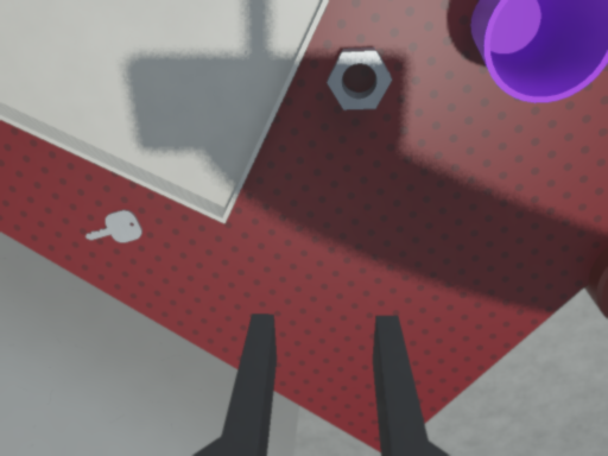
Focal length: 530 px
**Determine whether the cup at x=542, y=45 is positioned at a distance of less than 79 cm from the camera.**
yep

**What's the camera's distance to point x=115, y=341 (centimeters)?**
around 74.5 cm

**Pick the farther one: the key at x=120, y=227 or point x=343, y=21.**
the key at x=120, y=227

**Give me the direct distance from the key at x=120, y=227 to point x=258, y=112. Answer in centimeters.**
around 15.9 cm

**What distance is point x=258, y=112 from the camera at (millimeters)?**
around 401 mm

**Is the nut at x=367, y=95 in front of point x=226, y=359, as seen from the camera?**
yep

